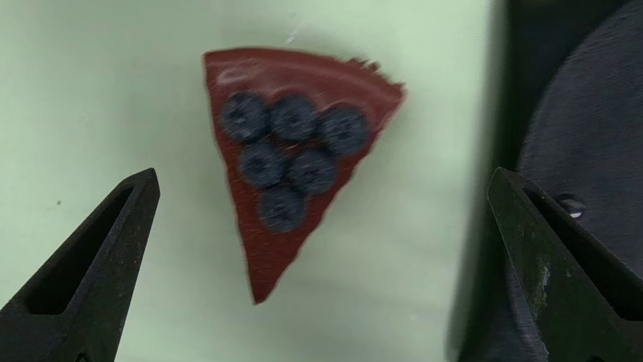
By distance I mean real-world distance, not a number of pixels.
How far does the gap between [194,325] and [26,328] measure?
0.14 m

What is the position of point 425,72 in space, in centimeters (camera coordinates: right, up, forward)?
(4.2, 4.5, 18.6)

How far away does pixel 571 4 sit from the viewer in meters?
0.16

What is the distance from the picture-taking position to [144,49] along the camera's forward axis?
18.6cm

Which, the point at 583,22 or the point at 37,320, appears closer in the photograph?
the point at 37,320

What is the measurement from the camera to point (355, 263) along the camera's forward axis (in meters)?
0.19

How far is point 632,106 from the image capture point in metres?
0.15

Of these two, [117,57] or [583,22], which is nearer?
[583,22]

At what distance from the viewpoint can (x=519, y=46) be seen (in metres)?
0.17

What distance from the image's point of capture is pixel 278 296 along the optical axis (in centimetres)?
19.6

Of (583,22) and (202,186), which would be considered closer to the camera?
(583,22)

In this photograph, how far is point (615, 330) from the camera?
0.237ft

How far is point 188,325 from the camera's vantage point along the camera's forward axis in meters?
0.20

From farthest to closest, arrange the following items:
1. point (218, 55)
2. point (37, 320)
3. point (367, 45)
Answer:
point (367, 45) → point (218, 55) → point (37, 320)

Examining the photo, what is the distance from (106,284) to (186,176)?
4.51 inches

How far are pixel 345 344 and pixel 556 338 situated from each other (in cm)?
12.2

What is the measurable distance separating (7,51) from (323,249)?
169mm

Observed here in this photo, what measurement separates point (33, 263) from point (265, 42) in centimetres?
15.1

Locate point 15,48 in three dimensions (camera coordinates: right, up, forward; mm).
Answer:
(-138, 60, 186)

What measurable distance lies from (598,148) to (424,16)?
3.21 inches

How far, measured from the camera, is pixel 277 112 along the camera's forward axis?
5.42 inches

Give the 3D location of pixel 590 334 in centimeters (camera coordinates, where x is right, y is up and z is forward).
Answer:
(4.7, -2.7, 7.8)

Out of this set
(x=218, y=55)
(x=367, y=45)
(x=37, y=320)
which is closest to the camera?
(x=37, y=320)
